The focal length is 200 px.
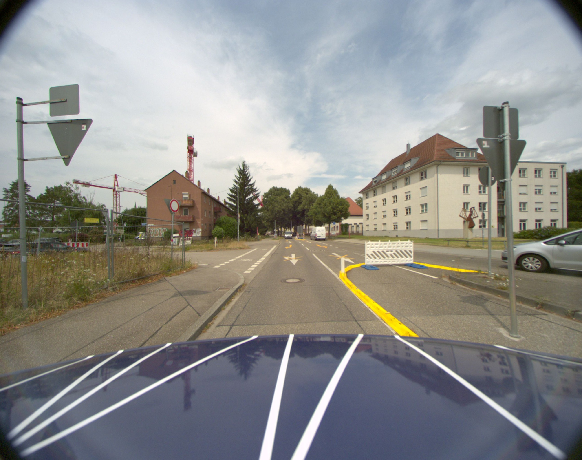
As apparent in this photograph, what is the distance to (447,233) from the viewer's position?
31.0m

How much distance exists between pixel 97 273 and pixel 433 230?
37.4 metres

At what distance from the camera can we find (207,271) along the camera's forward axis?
9.07 meters

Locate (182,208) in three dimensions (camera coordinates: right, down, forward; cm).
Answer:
(-1994, -434, 3724)

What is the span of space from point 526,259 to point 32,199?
98517 millimetres

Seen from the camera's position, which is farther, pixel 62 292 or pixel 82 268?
pixel 82 268

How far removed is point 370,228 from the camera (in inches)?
1992

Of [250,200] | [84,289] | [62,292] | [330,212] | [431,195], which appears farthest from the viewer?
[250,200]

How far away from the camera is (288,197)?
7377 cm

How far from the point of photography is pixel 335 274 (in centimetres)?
801

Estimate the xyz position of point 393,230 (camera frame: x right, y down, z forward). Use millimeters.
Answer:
(20500, -427, 41324)

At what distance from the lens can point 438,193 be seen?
101 feet

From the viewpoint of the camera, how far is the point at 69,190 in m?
44.5

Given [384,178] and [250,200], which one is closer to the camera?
[384,178]

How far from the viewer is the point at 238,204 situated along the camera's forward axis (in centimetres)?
4565

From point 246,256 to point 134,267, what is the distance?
9.48 metres

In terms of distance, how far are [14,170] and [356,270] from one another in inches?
365

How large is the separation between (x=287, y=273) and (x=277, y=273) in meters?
0.41

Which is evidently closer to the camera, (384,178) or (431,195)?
(431,195)

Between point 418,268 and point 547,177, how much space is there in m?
45.5

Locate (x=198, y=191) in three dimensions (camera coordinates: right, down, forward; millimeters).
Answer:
(-17178, -7494, 37604)

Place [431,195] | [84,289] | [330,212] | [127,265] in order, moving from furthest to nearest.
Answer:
[330,212]
[431,195]
[127,265]
[84,289]

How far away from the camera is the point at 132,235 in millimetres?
51869
